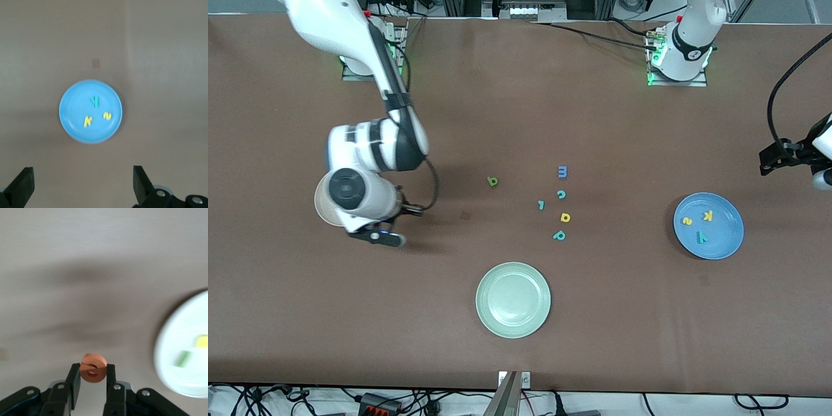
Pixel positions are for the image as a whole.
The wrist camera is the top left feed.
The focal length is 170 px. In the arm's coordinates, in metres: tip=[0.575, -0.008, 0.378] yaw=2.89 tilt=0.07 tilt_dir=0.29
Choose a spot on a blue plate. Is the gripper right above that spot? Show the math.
Blue plate: pixel (72, 125)
Where the gripper would land: (98, 110)
Error right in the picture: about -0.087 m
Error up in the picture: about -0.048 m
Picture right, in the arm's axes = (cos(yaw), sin(yaw)) = (cos(2.89), sin(2.89)) = (-0.969, 0.249)
Picture up, in the arm's axes = (-sin(yaw), cos(yaw)) = (-0.249, -0.969)
Move = error right * picture right + error up * picture up = -0.087 * (-0.969, 0.249) + (-0.048) * (-0.249, -0.969) = (0.096, 0.025) m
Target = tip + move = (0.575, -0.008) + (0.096, 0.025) = (0.671, 0.017) m
Length of the move = sqrt(0.096^2 + 0.025^2) = 0.099 m
Lined up (within 0.02 m)? 0.099 >= 0.02, so no
